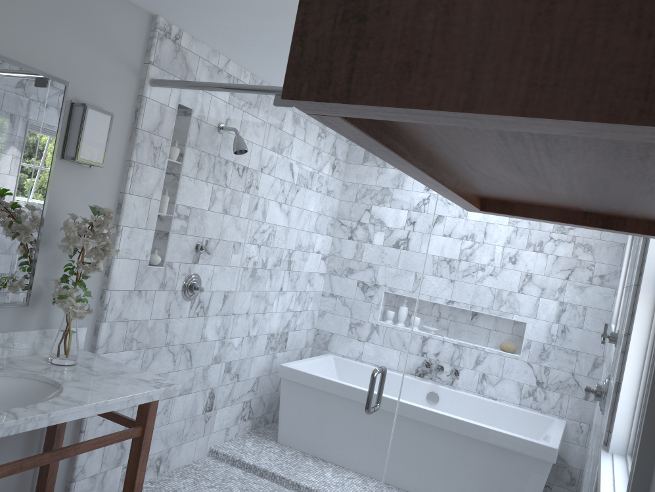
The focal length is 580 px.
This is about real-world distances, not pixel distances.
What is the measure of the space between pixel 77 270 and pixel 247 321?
330cm

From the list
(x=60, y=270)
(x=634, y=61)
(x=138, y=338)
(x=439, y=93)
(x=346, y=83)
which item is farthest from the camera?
(x=138, y=338)

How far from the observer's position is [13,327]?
8.20ft

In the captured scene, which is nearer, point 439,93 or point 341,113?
point 439,93

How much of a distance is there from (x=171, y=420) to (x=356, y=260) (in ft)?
8.87

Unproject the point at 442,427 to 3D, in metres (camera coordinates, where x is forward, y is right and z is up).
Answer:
(4.96, 0.98, -1.55)

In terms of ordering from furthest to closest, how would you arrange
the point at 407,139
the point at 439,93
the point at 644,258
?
the point at 644,258 > the point at 407,139 > the point at 439,93

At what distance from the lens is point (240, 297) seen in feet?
18.9

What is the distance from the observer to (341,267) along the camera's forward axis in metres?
6.72

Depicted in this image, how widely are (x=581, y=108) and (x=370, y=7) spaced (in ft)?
0.52

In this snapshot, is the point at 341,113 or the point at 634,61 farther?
the point at 341,113

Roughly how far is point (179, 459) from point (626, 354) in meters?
4.23

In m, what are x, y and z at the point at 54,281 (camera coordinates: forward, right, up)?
(2.56, -1.20, -0.15)

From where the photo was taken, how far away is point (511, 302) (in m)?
6.20

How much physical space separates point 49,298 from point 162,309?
9.23ft

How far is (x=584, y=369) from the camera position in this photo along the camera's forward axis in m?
5.88

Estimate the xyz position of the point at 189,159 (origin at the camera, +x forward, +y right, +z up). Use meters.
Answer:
(6.27, -1.48, 0.93)

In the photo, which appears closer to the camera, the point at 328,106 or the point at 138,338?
the point at 328,106

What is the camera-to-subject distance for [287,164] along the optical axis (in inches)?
267

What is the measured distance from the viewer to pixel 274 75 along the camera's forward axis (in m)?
3.58

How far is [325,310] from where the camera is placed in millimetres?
6508

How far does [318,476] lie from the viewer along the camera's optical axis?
480cm

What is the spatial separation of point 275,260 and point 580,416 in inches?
135
